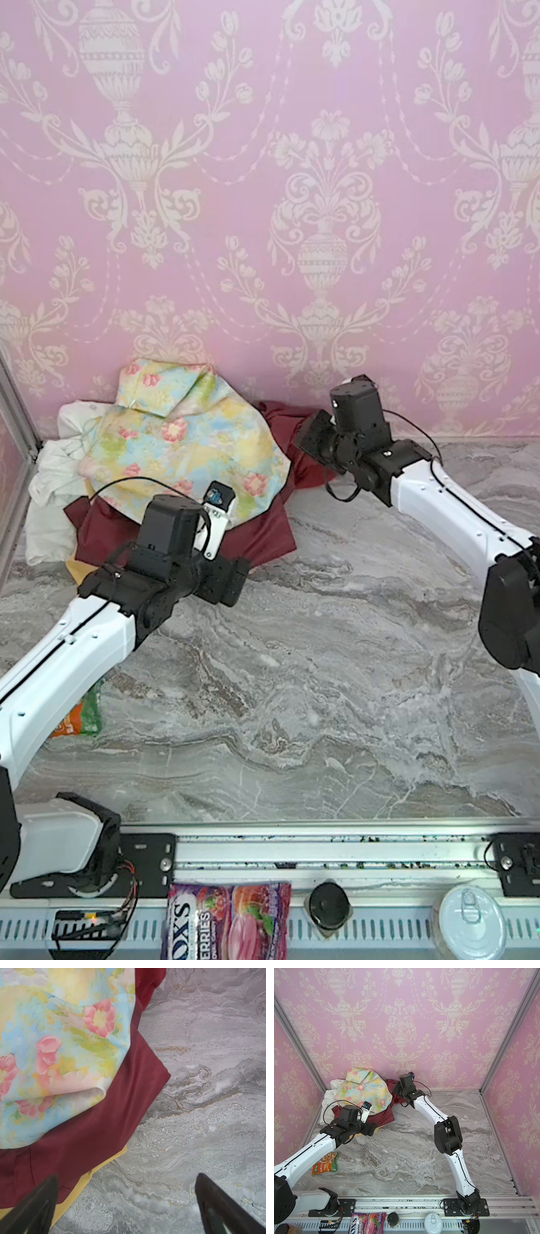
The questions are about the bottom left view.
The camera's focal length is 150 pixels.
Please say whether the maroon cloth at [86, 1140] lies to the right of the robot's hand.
no

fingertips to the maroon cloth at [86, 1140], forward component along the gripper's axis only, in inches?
Ignoring sideways offset, the maroon cloth at [86, 1140] is ahead of the fingertips along the tool axis by 3.2 in.

